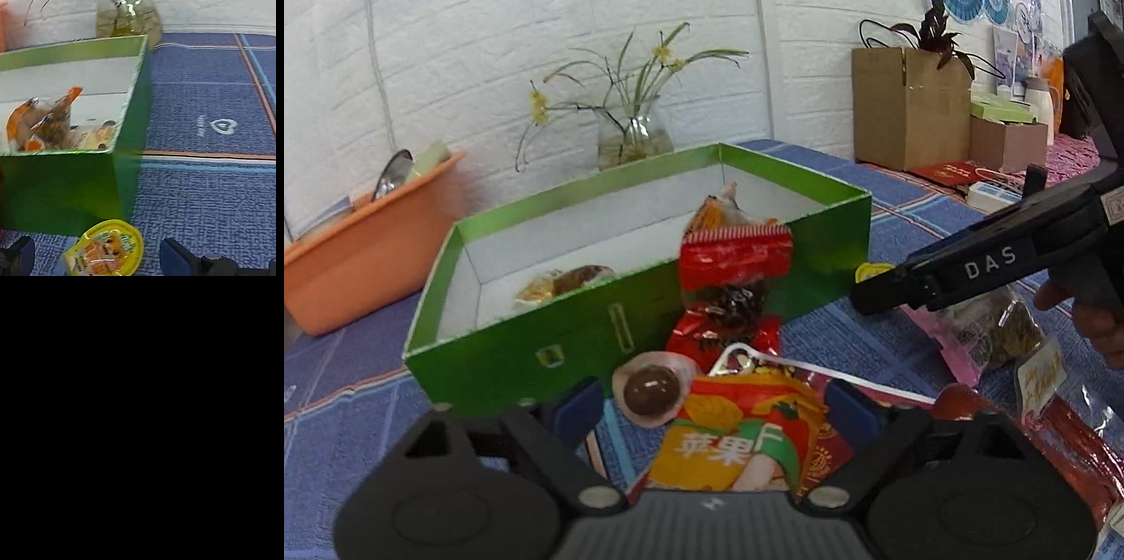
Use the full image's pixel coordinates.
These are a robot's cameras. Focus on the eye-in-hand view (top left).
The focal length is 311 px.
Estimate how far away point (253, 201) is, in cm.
19.6
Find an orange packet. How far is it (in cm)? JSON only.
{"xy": [43, 122], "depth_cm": 22.2}
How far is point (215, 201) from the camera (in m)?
0.203
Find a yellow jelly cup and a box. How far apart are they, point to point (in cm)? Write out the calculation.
Yellow jelly cup: at (106, 251), depth ≈ 16.6 cm
Box: at (56, 187), depth ≈ 17.3 cm
Offset across the image ≈ 4.5 cm
Depth offset = 17.3 - 16.6 = 0.7 cm
Total distance = √(offset across the image² + depth offset²) = √(4.5² + 0.7²) = 4.6 cm
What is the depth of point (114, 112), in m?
0.323
